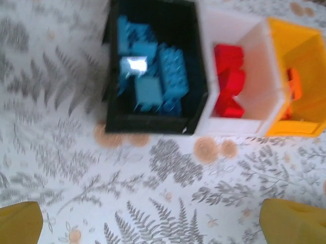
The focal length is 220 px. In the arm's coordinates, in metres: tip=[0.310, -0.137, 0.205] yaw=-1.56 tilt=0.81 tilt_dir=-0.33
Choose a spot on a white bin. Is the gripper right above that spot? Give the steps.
White bin: pixel (235, 126)
Going straight down, the gripper lands at: (98, 202)
Error right in the image: about 0.182 m
Error up in the image: about 0.100 m
Image right, in the arm's axes = (cos(yaw), sin(yaw)) = (cos(-1.56), sin(-1.56)) = (0.011, -1.000)
Image up, in the arm's axes = (-sin(yaw), cos(yaw)) = (1.000, 0.011)
Move = error right * image right + error up * image up = 0.182 * (0.011, -1.000) + 0.100 * (1.000, 0.011) = (0.102, -0.181) m
New position = tip + move = (0.310, -0.137) + (0.102, -0.181) = (0.412, -0.318) m
Length of the move = sqrt(0.102^2 + (-0.181)^2) = 0.208 m
Lined up (within 0.02 m)? 0.208 >= 0.02, so no
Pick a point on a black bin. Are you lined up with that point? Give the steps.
Black bin: pixel (150, 125)
Going straight down, the gripper lands at: (98, 202)
Error right in the image: about 0.056 m
Error up in the image: about 0.091 m
Image right, in the arm's axes = (cos(yaw), sin(yaw)) = (cos(-1.56), sin(-1.56)) = (0.011, -1.000)
Image up, in the arm's axes = (-sin(yaw), cos(yaw)) = (1.000, 0.011)
Move = error right * image right + error up * image up = 0.056 * (0.011, -1.000) + 0.091 * (1.000, 0.011) = (0.092, -0.055) m
New position = tip + move = (0.310, -0.137) + (0.092, -0.055) = (0.402, -0.192) m
Length of the move = sqrt(0.092^2 + (-0.055)^2) = 0.107 m
Lined up (within 0.02 m)? 0.107 >= 0.02, so no
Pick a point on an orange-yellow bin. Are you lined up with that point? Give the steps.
Orange-yellow bin: pixel (297, 128)
Going straight down, the gripper lands at: (98, 202)
Error right in the image: about 0.307 m
Error up in the image: about 0.107 m
Image right, in the arm's axes = (cos(yaw), sin(yaw)) = (cos(-1.56), sin(-1.56)) = (0.011, -1.000)
Image up, in the arm's axes = (-sin(yaw), cos(yaw)) = (1.000, 0.011)
Move = error right * image right + error up * image up = 0.307 * (0.011, -1.000) + 0.107 * (1.000, 0.011) = (0.110, -0.306) m
New position = tip + move = (0.310, -0.137) + (0.110, -0.306) = (0.420, -0.443) m
Length of the move = sqrt(0.110^2 + (-0.306)^2) = 0.325 m
Lined up (within 0.02 m)? 0.325 >= 0.02, so no
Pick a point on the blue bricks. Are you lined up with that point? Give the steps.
Blue bricks: pixel (149, 90)
Going straight down, the gripper lands at: (98, 202)
Error right in the image: about 0.051 m
Error up in the image: about 0.133 m
Image right, in the arm's axes = (cos(yaw), sin(yaw)) = (cos(-1.56), sin(-1.56)) = (0.011, -1.000)
Image up, in the arm's axes = (-sin(yaw), cos(yaw)) = (1.000, 0.011)
Move = error right * image right + error up * image up = 0.051 * (0.011, -1.000) + 0.133 * (1.000, 0.011) = (0.134, -0.050) m
New position = tip + move = (0.310, -0.137) + (0.134, -0.050) = (0.444, -0.187) m
Length of the move = sqrt(0.134^2 + (-0.050)^2) = 0.143 m
Lined up (within 0.02 m)? 0.143 >= 0.02, so no
